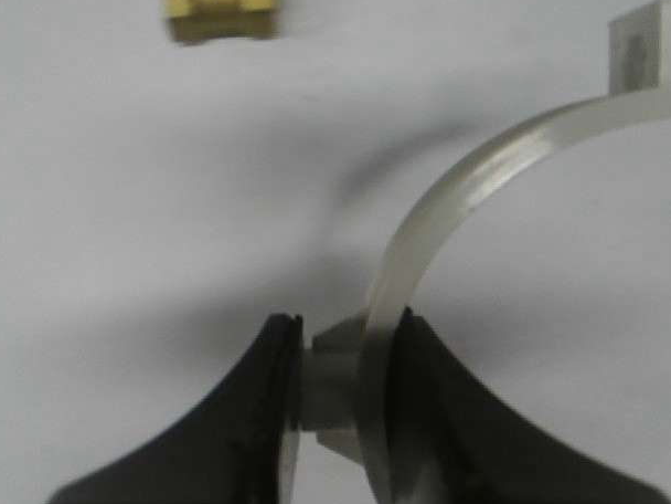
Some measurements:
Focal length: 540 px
(1) Along the viewing direction, how far away is the spot at (587, 248)? (in m)
Solution: The spot at (587, 248) sits about 0.210 metres away.
(2) which is nearer, the spot at (183, 289) or the spot at (360, 376)
Solution: That's the spot at (360, 376).
(3) What's the distance from my viewpoint to the spot at (617, 304)? (in m)
Solution: That's 0.213 metres.
(4) The spot at (344, 466) — depth? (in m)
Solution: 0.210 metres, roughly.
(5) In this picture, how far from the camera is the spot at (230, 224)? (in m)
Solution: It's roughly 0.195 metres from the lens.
